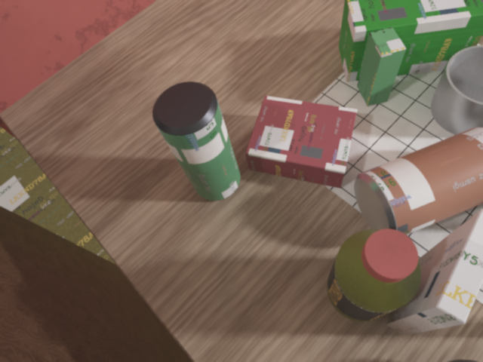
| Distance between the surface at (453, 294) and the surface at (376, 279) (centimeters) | 4 |
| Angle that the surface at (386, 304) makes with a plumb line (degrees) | 31 |
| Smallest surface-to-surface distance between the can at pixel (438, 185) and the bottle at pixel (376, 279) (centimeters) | 2 |
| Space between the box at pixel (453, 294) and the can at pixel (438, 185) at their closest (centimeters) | 2 |
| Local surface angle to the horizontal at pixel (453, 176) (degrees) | 18 |
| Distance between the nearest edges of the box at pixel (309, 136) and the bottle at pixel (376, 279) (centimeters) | 7 |
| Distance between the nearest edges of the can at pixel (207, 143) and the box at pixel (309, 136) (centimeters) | 1 |
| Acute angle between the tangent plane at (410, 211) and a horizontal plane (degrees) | 42 |
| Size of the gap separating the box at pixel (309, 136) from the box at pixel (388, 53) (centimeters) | 4 |
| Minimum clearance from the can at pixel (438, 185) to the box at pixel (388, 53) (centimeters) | 9 |
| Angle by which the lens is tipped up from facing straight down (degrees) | 28 |
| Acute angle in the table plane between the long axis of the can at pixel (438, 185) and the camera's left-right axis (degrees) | 20 |
